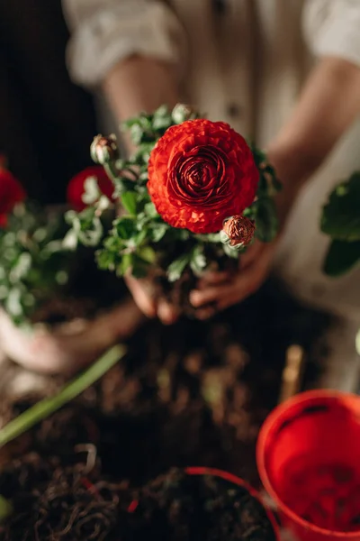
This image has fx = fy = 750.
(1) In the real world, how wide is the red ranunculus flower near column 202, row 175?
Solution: 2.9 in
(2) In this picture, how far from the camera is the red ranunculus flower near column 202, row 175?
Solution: 18.5 in
